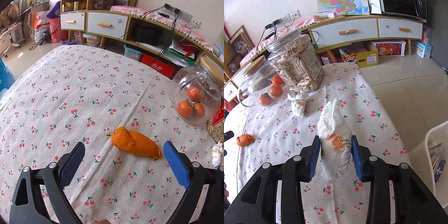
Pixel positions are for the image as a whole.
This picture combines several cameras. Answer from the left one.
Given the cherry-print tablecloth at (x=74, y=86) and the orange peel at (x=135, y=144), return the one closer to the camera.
The nearer one is the orange peel.
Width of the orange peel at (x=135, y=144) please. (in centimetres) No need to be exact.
Approximately 3 cm.
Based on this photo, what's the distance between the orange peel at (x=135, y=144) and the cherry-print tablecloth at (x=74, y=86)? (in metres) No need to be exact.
They're about 0.17 m apart.
